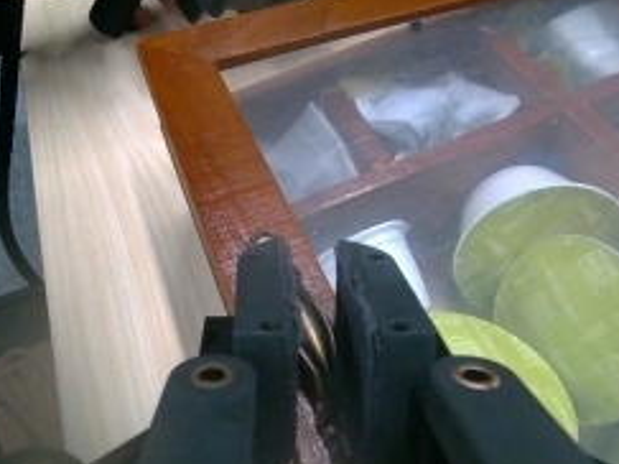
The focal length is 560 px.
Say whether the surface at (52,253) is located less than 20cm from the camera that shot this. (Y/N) N
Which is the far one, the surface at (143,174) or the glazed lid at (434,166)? surface at (143,174)
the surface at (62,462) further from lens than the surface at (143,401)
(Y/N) N
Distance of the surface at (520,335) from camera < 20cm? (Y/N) Y
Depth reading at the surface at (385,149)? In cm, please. 19.0
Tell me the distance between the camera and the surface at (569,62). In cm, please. 21.2
